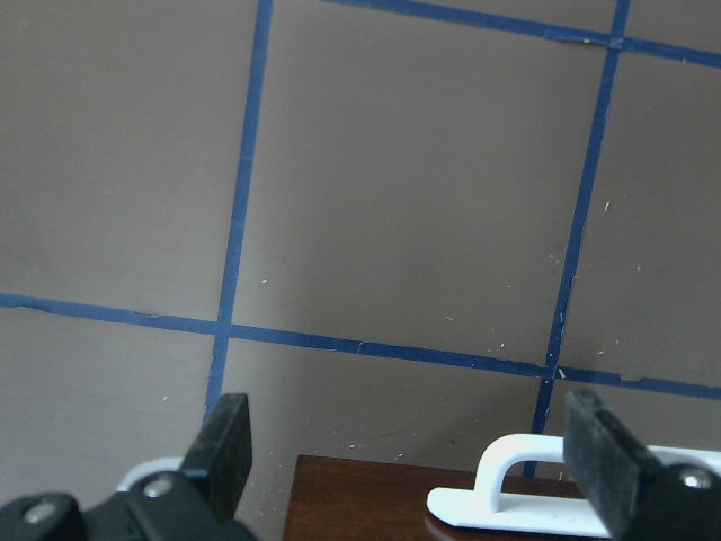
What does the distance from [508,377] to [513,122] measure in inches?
7.11

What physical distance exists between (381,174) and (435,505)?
213 mm

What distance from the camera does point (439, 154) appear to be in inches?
14.34

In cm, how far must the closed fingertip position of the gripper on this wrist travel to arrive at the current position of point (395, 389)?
22.5

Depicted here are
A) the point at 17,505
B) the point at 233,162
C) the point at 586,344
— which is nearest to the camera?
the point at 17,505

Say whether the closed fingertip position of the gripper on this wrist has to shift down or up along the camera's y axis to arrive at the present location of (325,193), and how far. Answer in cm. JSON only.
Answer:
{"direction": "up", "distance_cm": 9.1}

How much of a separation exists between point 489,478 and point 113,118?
0.319m

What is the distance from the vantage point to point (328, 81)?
0.356 metres

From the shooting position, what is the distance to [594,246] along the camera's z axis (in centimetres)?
37.5

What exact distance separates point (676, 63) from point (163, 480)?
41.0cm

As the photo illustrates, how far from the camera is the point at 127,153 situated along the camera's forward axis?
13.97 inches

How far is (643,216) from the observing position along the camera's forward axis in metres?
0.375

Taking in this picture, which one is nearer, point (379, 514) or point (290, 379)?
point (379, 514)

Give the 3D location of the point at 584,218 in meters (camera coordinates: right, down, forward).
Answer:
(0.152, -0.036, 0.373)

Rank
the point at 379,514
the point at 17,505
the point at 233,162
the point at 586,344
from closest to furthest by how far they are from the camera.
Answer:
the point at 17,505 < the point at 379,514 < the point at 233,162 < the point at 586,344

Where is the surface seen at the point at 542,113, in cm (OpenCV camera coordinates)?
(12.0, -10.8, 36.5)

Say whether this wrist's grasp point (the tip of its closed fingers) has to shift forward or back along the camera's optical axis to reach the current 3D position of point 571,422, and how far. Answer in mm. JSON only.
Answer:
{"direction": "back", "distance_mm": 21}

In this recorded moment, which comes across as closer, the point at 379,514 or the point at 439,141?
the point at 379,514

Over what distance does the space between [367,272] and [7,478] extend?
29.6cm

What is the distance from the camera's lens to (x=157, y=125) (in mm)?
354

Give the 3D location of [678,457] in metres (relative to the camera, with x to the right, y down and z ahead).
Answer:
(0.166, 0.101, 0.282)

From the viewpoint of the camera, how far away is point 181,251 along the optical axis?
1.190 feet

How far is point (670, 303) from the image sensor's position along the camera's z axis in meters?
0.382

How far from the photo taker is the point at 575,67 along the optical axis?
0.363 metres

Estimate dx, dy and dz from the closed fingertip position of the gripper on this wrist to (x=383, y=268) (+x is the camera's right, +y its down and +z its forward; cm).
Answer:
(-0.2, -3.9, 21.1)

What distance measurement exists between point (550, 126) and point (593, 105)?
33mm

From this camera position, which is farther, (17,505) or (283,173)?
(283,173)
